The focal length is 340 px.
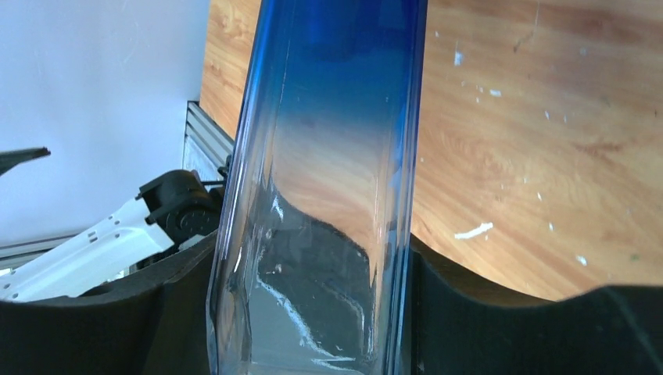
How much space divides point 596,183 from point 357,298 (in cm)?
19.4

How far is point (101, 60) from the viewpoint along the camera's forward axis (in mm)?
562

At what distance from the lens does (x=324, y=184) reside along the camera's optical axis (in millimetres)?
102

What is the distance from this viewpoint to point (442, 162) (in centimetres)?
28.1

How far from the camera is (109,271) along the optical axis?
1.291 ft

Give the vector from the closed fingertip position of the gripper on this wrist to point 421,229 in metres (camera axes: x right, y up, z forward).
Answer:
(0.090, -0.020, 0.154)

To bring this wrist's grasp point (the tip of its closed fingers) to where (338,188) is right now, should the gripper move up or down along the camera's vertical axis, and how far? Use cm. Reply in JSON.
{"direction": "up", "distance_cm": 1.9}

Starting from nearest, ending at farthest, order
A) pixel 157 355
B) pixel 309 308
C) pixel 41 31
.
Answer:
1. pixel 157 355
2. pixel 309 308
3. pixel 41 31

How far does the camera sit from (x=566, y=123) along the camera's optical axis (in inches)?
8.36

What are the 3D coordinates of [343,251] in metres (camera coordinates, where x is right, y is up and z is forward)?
(0.004, -0.019, 0.098)

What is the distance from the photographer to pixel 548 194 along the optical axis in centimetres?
22.4

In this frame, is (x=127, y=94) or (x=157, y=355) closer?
(x=157, y=355)

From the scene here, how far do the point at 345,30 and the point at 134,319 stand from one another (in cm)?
9.6

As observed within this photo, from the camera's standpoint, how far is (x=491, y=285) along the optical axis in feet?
0.26

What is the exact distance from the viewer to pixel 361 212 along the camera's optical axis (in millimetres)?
100

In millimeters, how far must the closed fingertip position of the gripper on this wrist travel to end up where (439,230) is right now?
174

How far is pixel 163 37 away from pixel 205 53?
3.07 inches

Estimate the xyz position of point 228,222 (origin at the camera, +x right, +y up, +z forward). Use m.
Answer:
(-0.030, -0.011, 0.101)

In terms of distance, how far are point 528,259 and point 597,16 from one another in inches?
6.27

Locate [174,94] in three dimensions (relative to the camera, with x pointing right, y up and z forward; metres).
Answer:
(-0.306, 0.181, 0.668)

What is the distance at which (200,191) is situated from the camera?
0.42 m

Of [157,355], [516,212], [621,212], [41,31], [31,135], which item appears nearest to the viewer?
[157,355]

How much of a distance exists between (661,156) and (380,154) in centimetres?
18.4

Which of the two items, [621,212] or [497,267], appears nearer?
[621,212]

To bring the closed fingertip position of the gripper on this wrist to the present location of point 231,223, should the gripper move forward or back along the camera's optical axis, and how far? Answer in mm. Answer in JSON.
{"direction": "back", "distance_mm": 48}

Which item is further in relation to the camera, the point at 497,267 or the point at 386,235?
the point at 497,267

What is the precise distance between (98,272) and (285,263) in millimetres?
392
